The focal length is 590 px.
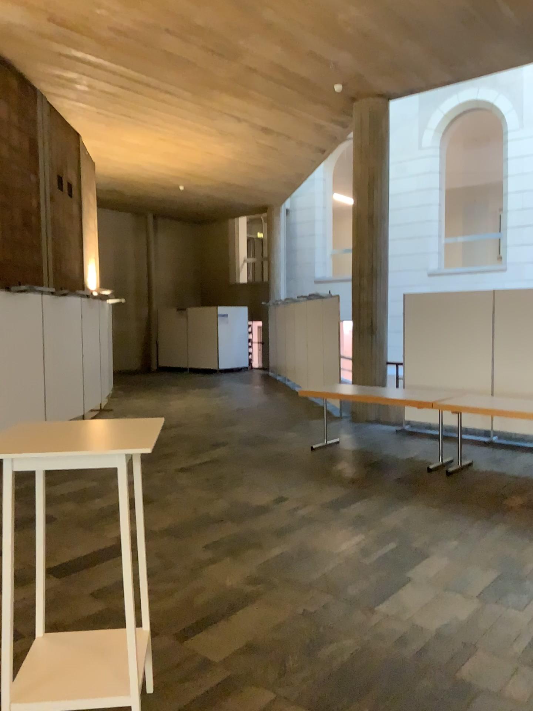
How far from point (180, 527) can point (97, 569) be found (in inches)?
33.2

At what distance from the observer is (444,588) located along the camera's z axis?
3443mm

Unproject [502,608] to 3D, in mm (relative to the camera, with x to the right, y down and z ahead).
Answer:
(1291, 1418, 3227)

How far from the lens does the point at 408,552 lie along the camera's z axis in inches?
156

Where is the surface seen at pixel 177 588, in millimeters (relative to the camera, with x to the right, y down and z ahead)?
(-512, 1406, 3457)

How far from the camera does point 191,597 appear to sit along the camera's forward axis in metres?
3.35

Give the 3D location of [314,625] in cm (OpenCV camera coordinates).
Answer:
(25, 143, 306)

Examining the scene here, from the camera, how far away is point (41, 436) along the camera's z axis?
2.15m

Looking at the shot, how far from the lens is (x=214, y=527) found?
444 centimetres

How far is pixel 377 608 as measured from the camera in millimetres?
3221

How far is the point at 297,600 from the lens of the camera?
332 cm

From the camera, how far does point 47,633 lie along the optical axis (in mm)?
2725

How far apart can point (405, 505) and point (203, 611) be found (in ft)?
7.46

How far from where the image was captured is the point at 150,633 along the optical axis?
2.97 metres
